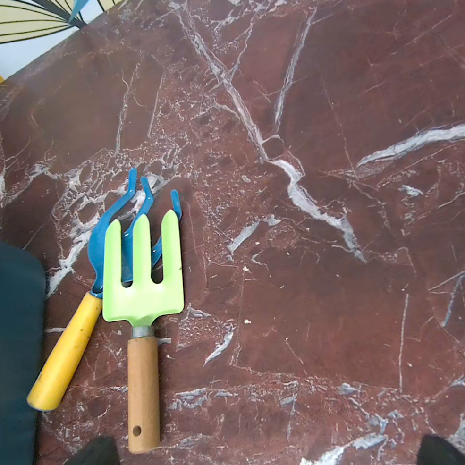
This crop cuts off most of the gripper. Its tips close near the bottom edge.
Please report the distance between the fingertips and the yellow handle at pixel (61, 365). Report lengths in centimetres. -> 25.7 centimetres away.
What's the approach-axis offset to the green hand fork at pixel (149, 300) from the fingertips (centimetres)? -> Roughly 17.1 centimetres ahead of the tips.
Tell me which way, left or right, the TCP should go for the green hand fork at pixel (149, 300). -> The green hand fork at pixel (149, 300)? left.
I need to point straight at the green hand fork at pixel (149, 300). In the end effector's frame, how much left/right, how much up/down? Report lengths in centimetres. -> It's 10.2 centimetres to the left and 5.6 centimetres down.
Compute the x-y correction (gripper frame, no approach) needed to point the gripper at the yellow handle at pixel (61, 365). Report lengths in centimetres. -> To center the yellow handle at pixel (61, 365) on the tool axis, the gripper moves 18.0 centimetres to the left and 10.5 centimetres down.
